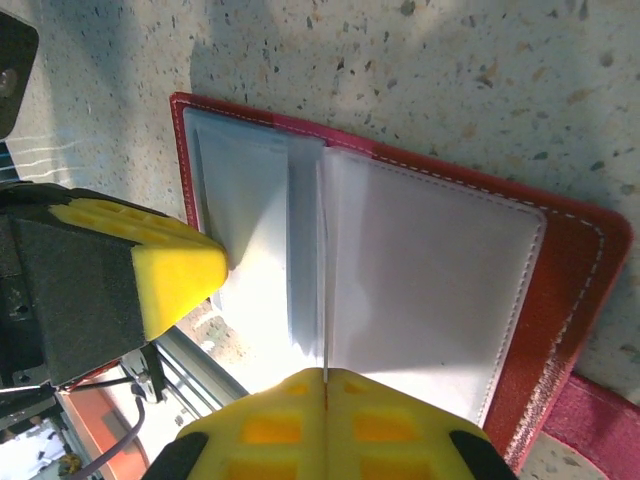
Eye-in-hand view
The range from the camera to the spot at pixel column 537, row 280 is 84 mm.
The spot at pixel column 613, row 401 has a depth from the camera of 84 mm.
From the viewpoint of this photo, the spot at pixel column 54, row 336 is 127 mm away.
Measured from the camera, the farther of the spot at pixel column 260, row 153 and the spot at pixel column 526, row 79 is the spot at pixel column 260, row 153.
